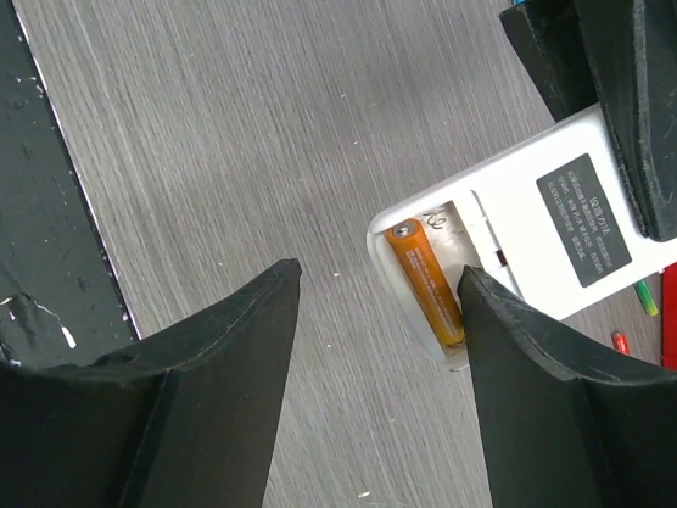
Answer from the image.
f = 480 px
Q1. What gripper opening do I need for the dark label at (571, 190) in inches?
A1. 0.6

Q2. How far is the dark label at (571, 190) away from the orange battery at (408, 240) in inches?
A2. 1.9

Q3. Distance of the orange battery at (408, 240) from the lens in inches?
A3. 5.3

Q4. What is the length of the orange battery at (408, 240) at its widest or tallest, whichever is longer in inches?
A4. 1.6

